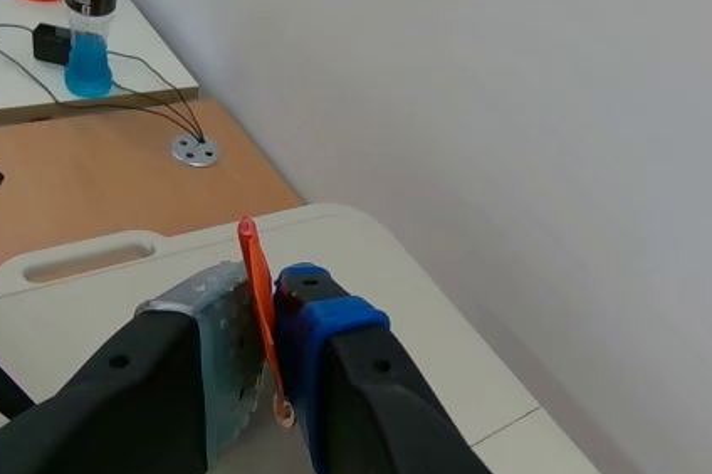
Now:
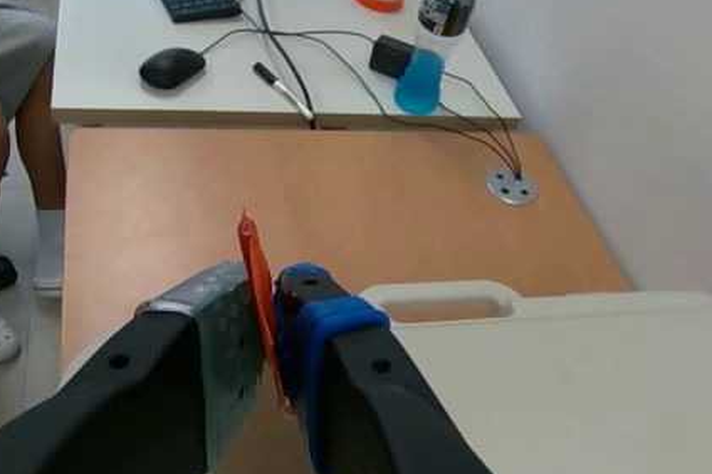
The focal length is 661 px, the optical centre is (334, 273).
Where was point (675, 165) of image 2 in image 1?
[323, 104]
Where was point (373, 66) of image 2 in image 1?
[38, 55]
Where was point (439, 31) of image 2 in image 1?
[87, 11]
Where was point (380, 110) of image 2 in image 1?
[52, 98]
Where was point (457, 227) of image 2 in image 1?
[147, 197]
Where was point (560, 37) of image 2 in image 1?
[213, 5]
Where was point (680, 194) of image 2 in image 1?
[332, 128]
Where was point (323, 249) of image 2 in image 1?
[7, 243]
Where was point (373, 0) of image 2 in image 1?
out of view
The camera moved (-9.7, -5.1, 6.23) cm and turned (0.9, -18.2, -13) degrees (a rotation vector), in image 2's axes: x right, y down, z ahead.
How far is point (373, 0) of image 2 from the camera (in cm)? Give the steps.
Match in image 1: out of view, so can't triangulate
Estimated depth ≈ 112.4 cm
